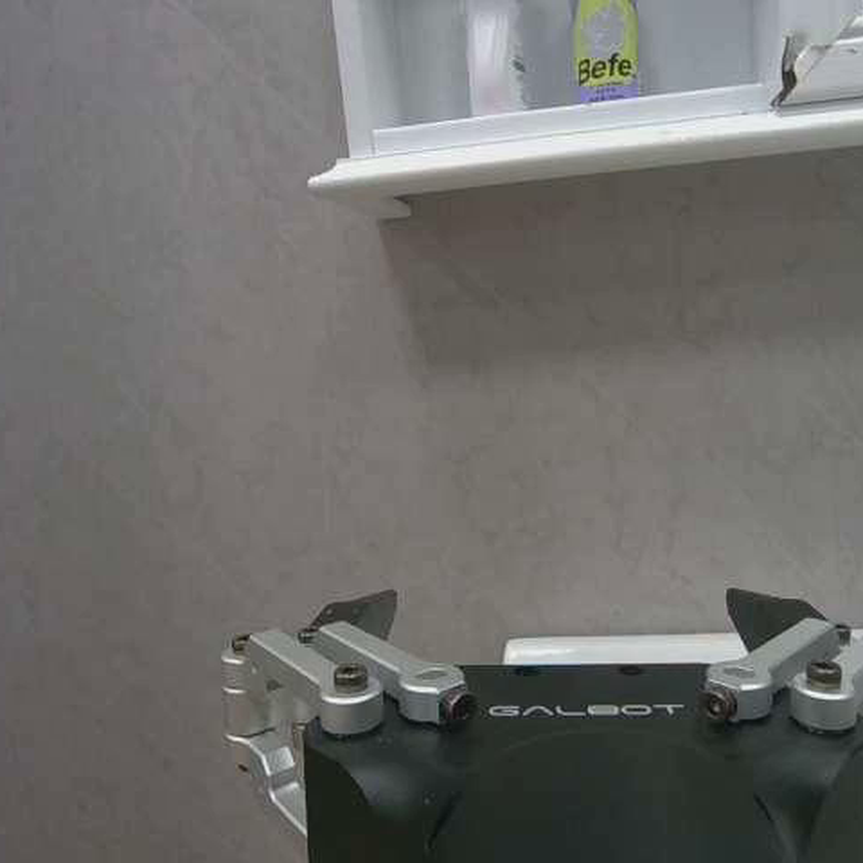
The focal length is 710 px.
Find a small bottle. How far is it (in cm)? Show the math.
Position in the image: (604, 80)
Opposite edges: (575, 52), (636, 50)
Span in pixels = √((636 - 575)² + (52 - 50)²) = 61 px
Actual span ≈ 4.1 cm
Distance from the camera = focal length · actual span / span in pixels = 710 · 4.1 / 61 = 47.7 cm
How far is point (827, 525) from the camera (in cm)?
56.9
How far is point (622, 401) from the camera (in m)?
0.573
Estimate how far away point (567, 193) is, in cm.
54.9
